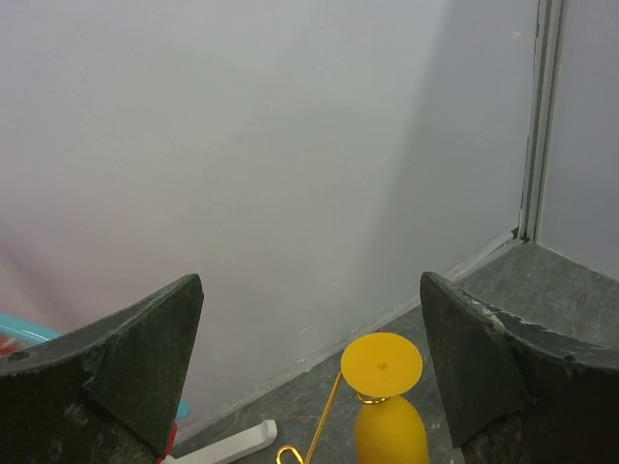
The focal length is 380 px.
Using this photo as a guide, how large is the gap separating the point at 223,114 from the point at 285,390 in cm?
48.0

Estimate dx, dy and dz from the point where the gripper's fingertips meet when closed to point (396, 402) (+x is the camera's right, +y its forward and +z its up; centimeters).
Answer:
(8.4, 23.0, -15.4)

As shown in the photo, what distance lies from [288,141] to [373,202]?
0.189 m

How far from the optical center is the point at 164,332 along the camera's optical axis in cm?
11.1

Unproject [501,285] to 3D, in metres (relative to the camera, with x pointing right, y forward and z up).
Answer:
(0.380, 0.767, -0.111)

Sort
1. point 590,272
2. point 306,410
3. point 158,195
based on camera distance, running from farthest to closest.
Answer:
1. point 590,272
2. point 306,410
3. point 158,195

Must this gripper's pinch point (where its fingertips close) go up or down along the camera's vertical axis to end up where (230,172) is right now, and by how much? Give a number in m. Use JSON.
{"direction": "up", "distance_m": 0.096}

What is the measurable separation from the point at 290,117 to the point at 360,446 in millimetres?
403

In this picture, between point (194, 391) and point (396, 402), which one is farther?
point (194, 391)

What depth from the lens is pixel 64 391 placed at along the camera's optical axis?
6.7cm

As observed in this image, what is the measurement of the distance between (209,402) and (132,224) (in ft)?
1.140

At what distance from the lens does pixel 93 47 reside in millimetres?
378

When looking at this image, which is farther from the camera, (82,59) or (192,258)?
(192,258)

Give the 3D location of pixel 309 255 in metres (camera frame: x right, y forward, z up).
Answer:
(-0.010, 0.603, -0.039)

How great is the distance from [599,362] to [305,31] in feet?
1.606

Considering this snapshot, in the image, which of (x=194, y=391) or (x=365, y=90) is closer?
(x=365, y=90)

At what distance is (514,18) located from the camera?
629 millimetres

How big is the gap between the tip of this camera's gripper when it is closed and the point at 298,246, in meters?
0.438

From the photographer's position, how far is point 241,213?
52.1 cm

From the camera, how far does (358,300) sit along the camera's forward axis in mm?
697

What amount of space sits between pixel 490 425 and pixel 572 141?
0.817 meters

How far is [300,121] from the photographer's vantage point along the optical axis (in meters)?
0.508

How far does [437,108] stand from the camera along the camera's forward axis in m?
0.616

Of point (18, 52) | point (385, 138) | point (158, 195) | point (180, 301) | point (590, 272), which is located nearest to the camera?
point (180, 301)

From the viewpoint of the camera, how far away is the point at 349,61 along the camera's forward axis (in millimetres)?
509

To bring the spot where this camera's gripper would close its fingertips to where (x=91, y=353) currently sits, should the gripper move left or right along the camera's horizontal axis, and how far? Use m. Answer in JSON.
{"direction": "left", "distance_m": 0.043}

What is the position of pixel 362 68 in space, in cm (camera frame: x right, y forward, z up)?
(6.5, 52.2, 22.7)
